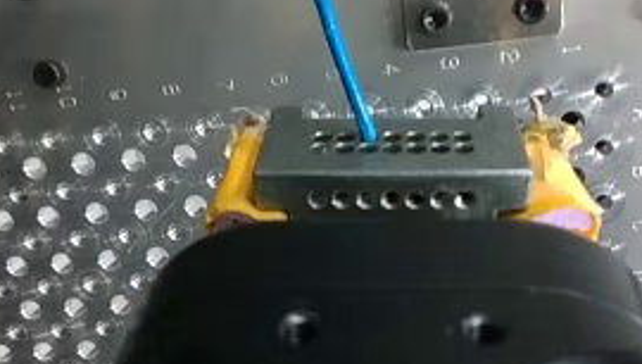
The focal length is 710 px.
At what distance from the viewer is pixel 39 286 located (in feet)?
1.012

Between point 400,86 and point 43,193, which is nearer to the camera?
point 400,86

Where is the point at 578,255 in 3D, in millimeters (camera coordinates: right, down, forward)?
(32, 9, 87)

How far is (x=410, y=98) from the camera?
9.92 inches

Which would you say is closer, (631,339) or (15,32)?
(631,339)

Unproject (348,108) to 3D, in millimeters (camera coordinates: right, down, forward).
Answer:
(10, -26, 256)

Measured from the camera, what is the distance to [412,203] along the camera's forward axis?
13.0 centimetres

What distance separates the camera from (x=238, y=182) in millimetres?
136

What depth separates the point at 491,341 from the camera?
7.8cm

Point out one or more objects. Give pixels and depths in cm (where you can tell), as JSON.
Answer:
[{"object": "connector", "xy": [395, 158], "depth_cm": 12.8}, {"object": "cable", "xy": [334, 32]}]

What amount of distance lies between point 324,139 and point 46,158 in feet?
0.598

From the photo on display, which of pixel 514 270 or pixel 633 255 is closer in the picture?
pixel 514 270

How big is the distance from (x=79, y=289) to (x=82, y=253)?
0.018 m

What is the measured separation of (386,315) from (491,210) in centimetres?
5.4

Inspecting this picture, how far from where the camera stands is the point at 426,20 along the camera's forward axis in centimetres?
23.8

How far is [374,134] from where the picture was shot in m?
0.133

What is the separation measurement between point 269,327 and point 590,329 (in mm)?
35

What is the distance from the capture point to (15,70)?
273mm
